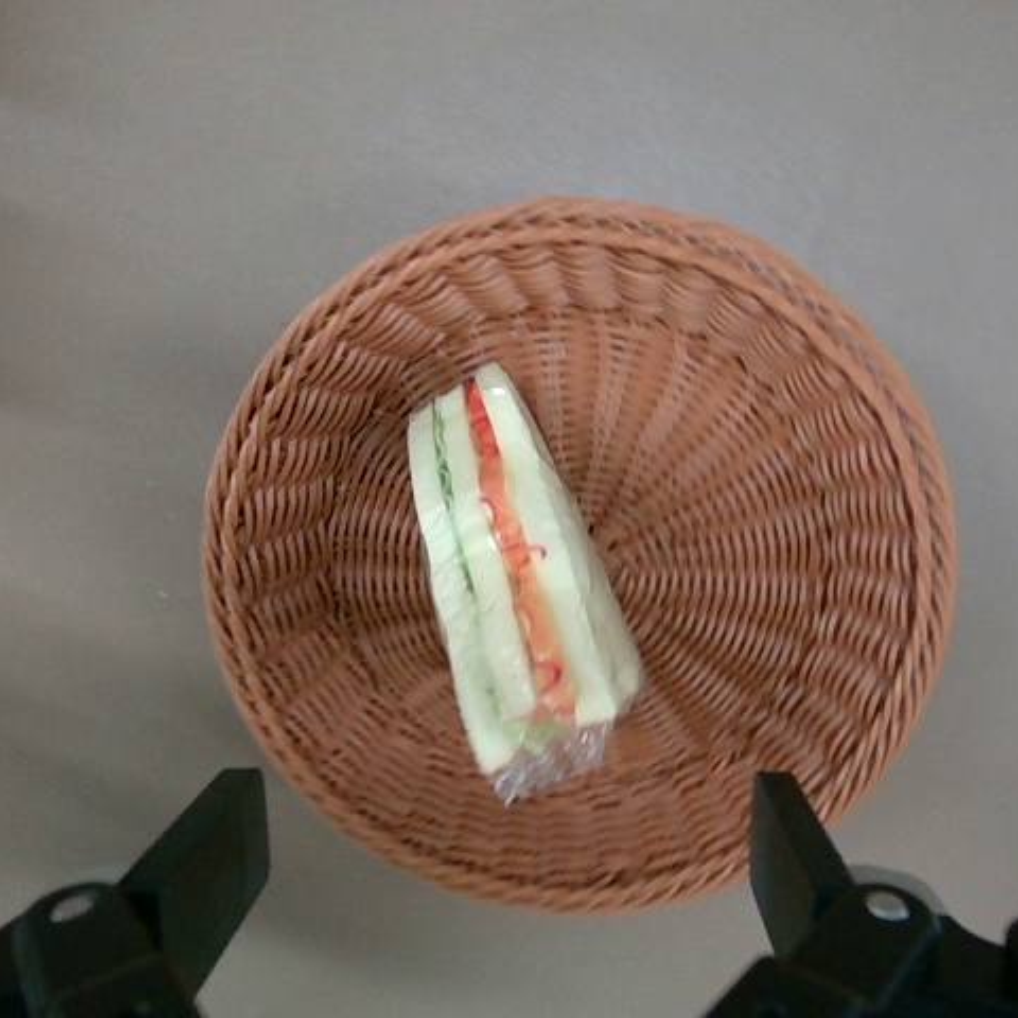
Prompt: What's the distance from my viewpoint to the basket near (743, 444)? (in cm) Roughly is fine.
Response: 35 centimeters

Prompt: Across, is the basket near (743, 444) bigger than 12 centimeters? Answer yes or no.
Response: Yes

